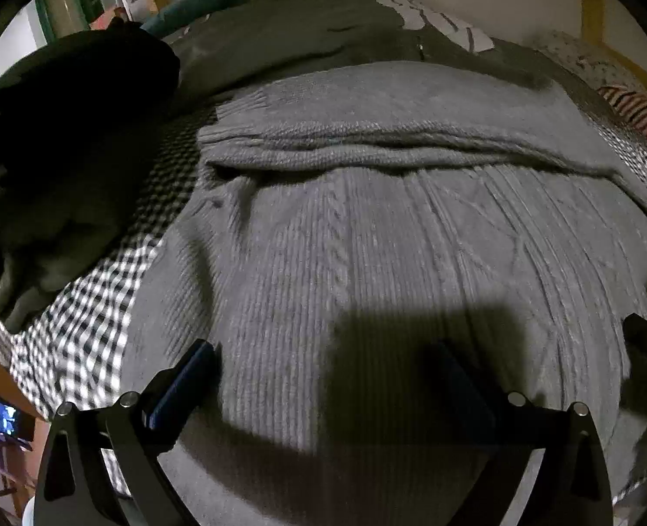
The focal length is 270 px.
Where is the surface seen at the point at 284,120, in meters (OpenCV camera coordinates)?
(-0.031, -0.116, 0.195)

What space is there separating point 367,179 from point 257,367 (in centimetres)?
12.6

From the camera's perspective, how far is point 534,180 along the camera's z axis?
0.144 m

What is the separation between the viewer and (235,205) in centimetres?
15.9

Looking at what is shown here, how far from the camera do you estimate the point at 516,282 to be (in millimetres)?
105

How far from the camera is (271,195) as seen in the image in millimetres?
171

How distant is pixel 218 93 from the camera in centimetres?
35.1

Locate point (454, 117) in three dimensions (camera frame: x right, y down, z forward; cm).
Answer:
(10.6, -11.9, 17.5)

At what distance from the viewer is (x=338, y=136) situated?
0.178 m

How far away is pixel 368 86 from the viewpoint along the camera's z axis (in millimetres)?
231

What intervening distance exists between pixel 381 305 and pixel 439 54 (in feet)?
1.293

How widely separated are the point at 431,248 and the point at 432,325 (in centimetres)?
4.1

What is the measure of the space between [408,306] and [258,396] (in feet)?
0.235

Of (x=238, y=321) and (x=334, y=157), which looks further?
(x=334, y=157)

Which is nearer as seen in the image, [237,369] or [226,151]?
[237,369]

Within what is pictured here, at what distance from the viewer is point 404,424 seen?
8.1cm

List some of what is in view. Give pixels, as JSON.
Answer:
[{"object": "grey cable-knit sweater", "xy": [370, 243]}, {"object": "checked bedsheet", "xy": [80, 330]}, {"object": "dark green blanket", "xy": [305, 39]}]

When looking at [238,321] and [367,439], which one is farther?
[238,321]
